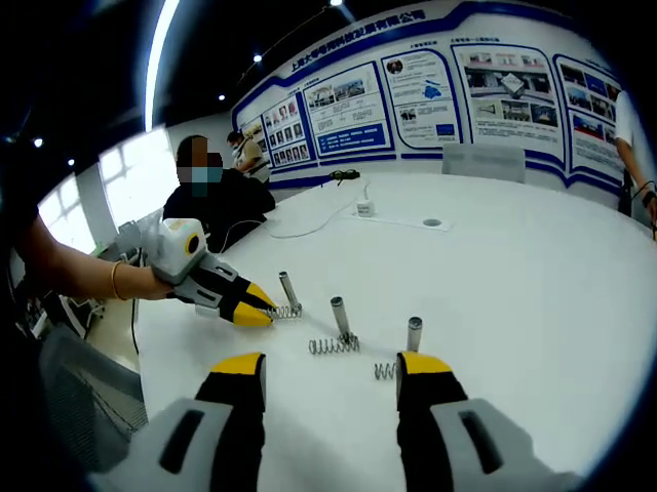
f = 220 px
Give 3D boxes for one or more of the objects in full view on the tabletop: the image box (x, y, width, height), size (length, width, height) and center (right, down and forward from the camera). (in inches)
metal rod: [407, 317, 16, 35]; [0.4, 0.3, 2.3]; [2.9, 3.3, 6.3] in
metal rod: [331, 296, 20, 42]; [0.4, 0.3, 2.2]; [0.6, 3.0, 8.2] in

